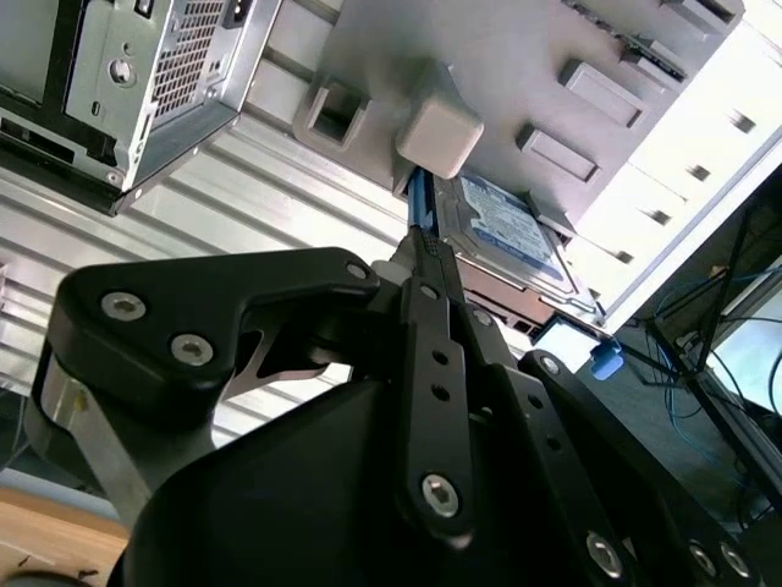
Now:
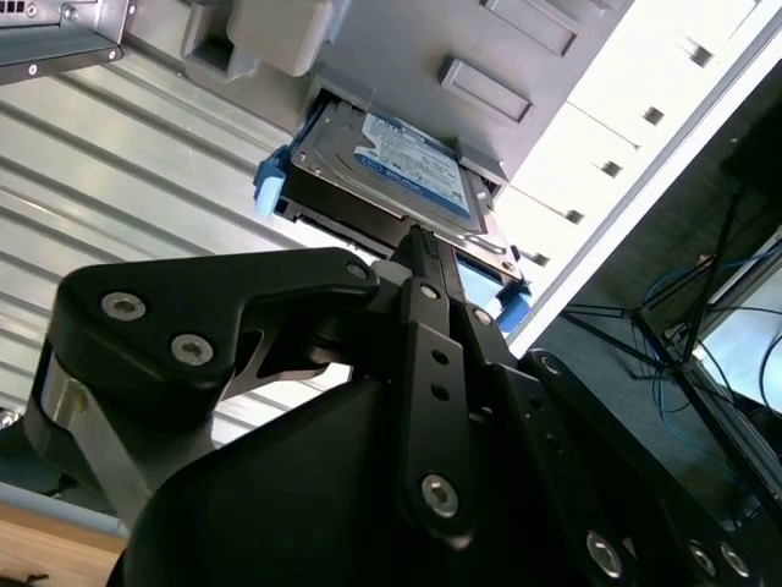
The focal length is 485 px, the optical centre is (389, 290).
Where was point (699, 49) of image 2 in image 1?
[743, 118]
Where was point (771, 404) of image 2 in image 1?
[779, 410]
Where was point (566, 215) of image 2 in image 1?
[617, 256]
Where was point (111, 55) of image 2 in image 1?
[234, 123]
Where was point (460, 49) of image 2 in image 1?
[537, 120]
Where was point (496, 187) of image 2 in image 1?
[567, 239]
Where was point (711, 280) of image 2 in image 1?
[724, 292]
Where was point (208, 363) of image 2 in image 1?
on the gripper
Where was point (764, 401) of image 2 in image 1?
[773, 408]
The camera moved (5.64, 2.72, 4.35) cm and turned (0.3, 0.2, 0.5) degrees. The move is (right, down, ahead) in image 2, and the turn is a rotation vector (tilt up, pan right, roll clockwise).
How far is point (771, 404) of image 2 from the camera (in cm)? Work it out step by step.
Same point in image 1: (779, 410)
Lens distortion: small
Corrected for the turn = (779, 410) rotated by (-0.3, -0.2, -0.5) degrees = (778, 409)
Parallax in x = 778 - 771 = 7 px, too small to triangulate
Estimated depth ≈ 132.3 cm
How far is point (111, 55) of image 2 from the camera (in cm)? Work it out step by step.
Same point in image 1: (234, 123)
Lens distortion: small
Corrected for the turn = (234, 123) rotated by (-0.3, -0.2, -0.5) degrees = (231, 127)
Parallax in x = 231 - 111 = 120 px
Pixels from centre = 231 - 389 = -158 px
Depth = (focal length * move right - pixels from centre * move ahead) / parallax = (485 * 5.64 - (-158) * 4.35) / 120 = (2735.4 - (-687.3)) / 120 = 3422.7 / 120 = 28.5 cm
